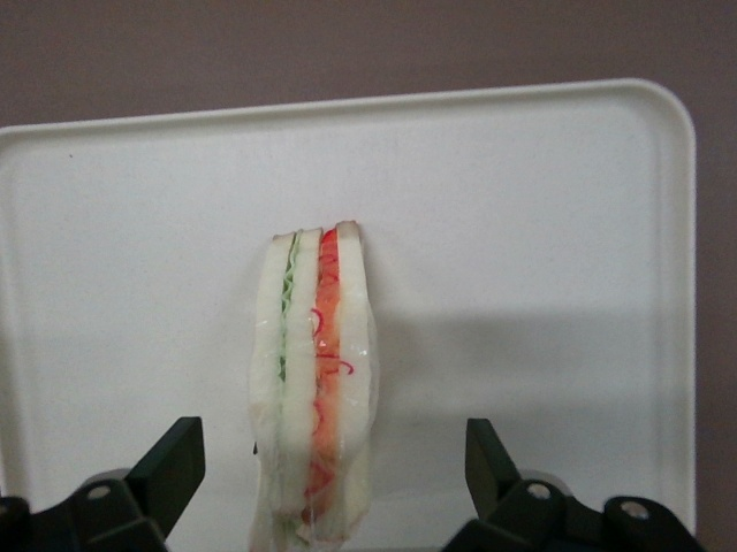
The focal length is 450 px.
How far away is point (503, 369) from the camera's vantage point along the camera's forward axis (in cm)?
24.0

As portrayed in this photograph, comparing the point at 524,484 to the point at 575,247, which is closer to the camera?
the point at 524,484

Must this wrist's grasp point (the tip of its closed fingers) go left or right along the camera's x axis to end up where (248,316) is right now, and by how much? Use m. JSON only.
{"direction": "left", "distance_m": 0.055}

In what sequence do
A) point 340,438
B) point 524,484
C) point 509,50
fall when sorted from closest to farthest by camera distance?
1. point 524,484
2. point 340,438
3. point 509,50

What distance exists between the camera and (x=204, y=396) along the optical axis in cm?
24.9

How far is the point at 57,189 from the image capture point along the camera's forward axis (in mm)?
242

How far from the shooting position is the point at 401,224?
0.773ft

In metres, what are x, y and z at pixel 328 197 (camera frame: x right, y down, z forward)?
(-0.023, -0.045, 0.236)

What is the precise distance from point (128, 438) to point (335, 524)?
16.3cm

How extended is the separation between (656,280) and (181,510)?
24.0 centimetres

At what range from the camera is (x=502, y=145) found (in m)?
0.23

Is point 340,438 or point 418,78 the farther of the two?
point 418,78

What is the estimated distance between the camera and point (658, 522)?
9.2 cm

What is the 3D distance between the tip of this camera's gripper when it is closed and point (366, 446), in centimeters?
1.4

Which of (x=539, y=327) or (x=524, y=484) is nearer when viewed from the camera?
(x=524, y=484)

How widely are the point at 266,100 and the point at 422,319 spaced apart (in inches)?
5.59

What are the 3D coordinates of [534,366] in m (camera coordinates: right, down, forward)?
(0.088, 0.045, 0.239)

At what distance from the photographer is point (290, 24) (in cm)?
23.0

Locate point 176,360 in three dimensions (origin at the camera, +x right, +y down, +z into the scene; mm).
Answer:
(-108, 44, 248)

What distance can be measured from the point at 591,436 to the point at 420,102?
7.88 inches

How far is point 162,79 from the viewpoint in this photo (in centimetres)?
23.6

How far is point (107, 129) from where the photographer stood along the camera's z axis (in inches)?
9.37

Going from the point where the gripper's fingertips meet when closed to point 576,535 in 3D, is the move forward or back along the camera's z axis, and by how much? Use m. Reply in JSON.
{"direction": "back", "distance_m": 0.066}

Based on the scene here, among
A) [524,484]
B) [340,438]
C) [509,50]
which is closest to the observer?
[524,484]

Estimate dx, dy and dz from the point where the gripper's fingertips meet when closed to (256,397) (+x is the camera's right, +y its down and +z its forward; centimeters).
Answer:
(-3.3, -0.7, 1.1)

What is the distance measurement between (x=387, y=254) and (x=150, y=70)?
16.0 centimetres
